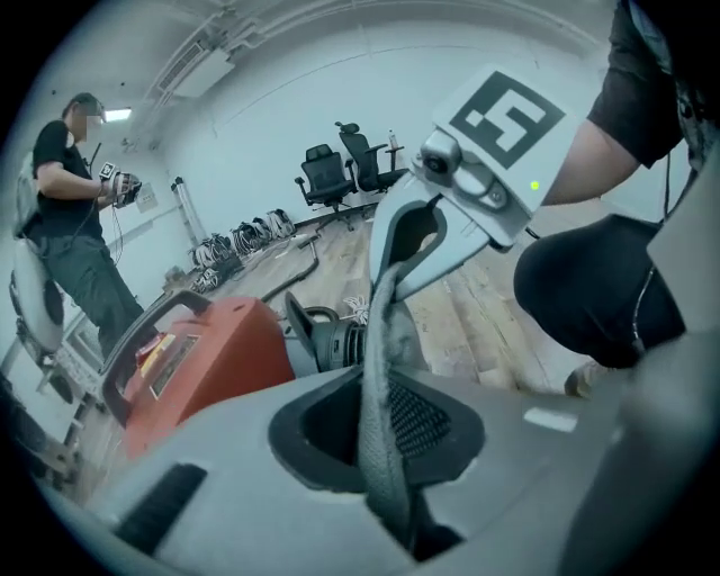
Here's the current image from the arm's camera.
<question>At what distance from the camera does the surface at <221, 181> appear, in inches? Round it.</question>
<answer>Estimated at 86 inches.</answer>
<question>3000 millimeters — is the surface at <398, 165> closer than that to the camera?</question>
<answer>Yes</answer>
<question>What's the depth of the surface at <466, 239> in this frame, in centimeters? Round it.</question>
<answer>The camera is 11 centimeters from the surface at <466, 239>.</answer>
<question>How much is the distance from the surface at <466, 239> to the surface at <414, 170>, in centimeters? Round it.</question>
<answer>roughly 7 centimeters</answer>
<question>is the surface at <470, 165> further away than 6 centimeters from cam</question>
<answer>Yes</answer>
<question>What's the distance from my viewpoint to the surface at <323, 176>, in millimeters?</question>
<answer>Somewhere near 1937 millimeters.</answer>
